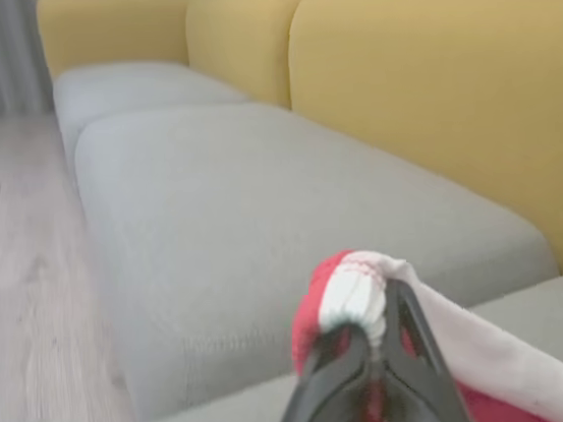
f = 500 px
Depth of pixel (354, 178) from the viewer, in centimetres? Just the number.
81.5
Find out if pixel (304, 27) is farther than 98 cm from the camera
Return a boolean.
True
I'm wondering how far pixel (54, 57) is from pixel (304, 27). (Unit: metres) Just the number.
1.610
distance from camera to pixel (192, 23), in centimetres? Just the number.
247.9
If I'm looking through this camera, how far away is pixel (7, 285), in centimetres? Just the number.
135.4
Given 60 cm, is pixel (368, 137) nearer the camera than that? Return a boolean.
False
